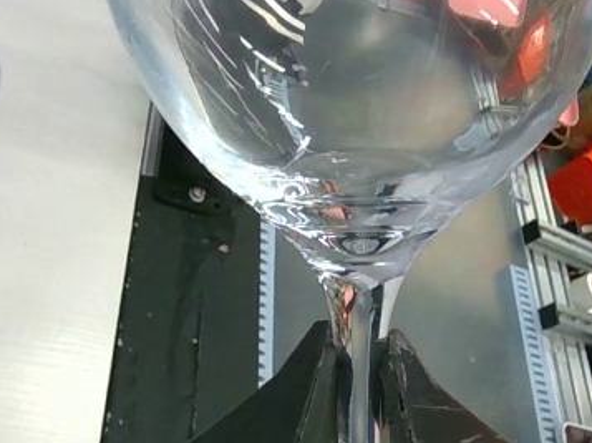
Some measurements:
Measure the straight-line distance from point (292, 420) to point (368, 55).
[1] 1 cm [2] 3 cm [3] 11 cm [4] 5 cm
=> 4
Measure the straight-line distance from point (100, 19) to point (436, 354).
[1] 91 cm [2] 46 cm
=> 2
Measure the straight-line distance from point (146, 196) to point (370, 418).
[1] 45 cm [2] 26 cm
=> 1
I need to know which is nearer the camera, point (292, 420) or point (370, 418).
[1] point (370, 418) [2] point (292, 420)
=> 2
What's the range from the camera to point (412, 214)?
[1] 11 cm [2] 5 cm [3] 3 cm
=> 1
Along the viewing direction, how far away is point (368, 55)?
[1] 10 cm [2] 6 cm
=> 1
